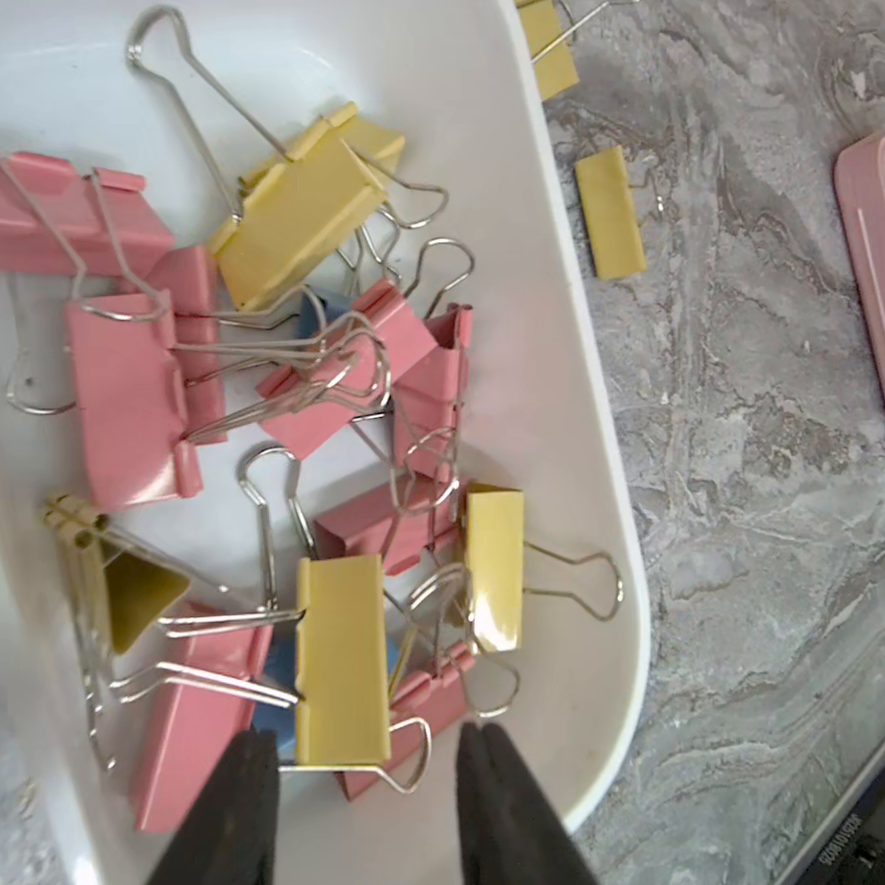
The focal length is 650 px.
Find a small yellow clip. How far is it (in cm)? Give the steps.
Location: (341, 667)
Opposite edges: (297, 662), (386, 659)
Size in the image = √((386 − 297)² + (662 − 659)²) = 89 px
True size ≈ 2.4 cm
Distance = focal length × true size / size in the image = 650 × 2.4 / 89 = 17.5 cm
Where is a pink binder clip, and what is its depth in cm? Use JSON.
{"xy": [303, 430], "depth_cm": 18.3}
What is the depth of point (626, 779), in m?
0.282
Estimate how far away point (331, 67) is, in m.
0.202
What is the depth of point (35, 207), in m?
0.147
